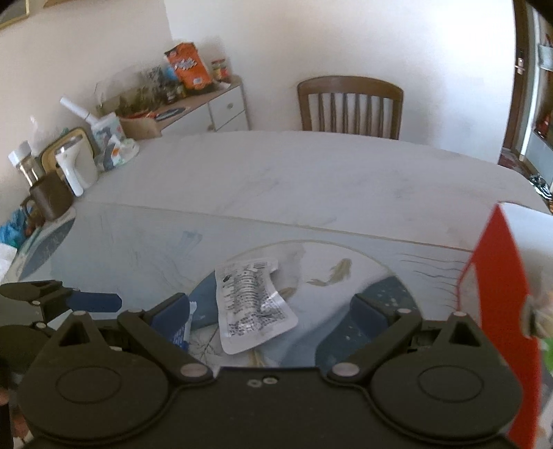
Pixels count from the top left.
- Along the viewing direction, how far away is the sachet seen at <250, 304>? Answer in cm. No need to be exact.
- 23 centimeters
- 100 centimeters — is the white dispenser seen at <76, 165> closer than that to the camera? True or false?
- true
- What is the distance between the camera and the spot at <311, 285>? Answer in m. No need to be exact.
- 0.26 meters
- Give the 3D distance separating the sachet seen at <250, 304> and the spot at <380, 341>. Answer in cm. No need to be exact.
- 17 centimeters
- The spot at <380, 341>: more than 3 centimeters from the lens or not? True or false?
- true
